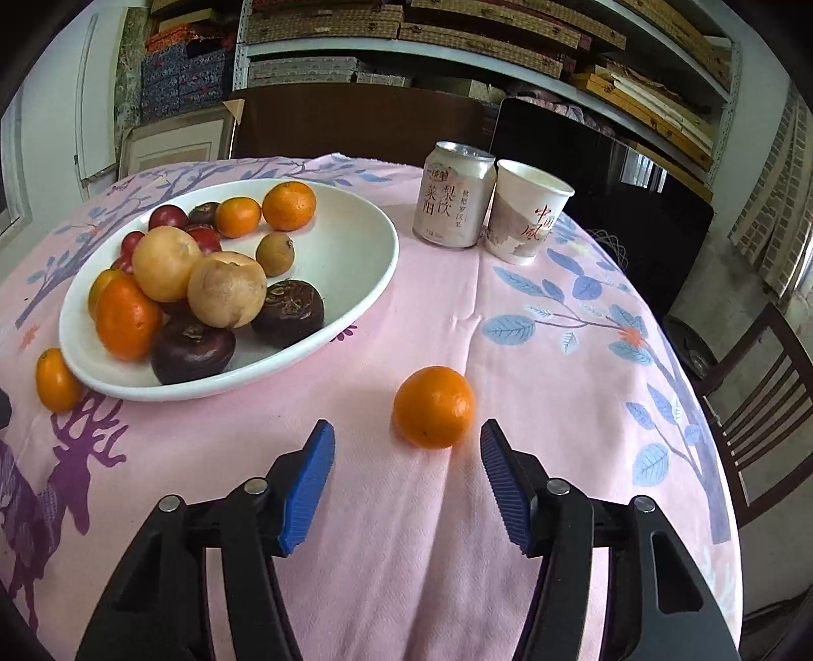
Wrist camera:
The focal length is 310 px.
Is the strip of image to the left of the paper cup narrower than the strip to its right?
no

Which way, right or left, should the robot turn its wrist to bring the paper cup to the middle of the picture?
right

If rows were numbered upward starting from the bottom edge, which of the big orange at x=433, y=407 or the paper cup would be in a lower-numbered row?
the big orange

